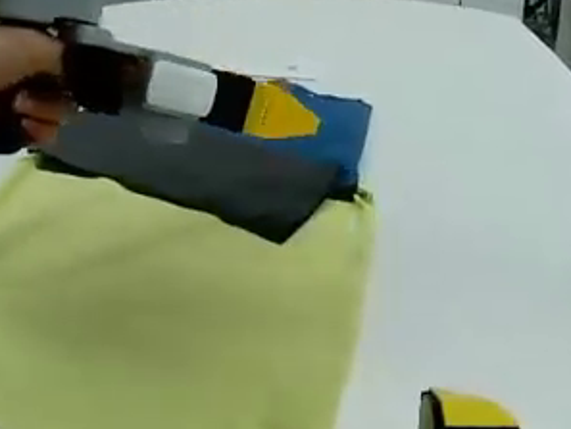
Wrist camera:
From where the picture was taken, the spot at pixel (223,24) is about 28.9 in away.
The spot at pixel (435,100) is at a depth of 17.5 in.
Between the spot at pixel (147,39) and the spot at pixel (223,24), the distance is 6.1 in.
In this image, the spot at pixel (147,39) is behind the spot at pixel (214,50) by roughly 3.7 in.
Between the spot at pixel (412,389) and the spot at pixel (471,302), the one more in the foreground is the spot at pixel (412,389).
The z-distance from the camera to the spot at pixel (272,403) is 7.4 in.
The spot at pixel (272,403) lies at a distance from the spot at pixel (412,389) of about 2.9 in.
